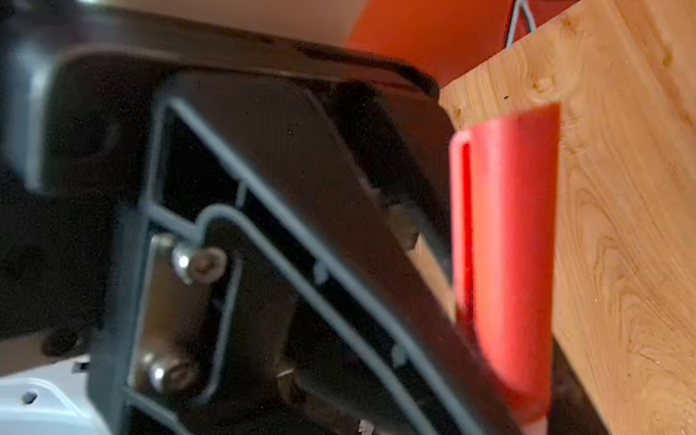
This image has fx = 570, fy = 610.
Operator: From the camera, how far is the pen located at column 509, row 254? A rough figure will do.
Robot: 7 cm.
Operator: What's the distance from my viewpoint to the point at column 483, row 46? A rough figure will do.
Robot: 56 cm.
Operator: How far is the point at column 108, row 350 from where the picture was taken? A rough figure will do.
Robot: 12 cm.
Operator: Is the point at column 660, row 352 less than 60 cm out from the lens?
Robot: Yep.
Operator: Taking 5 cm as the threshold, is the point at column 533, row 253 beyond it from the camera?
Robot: Yep.
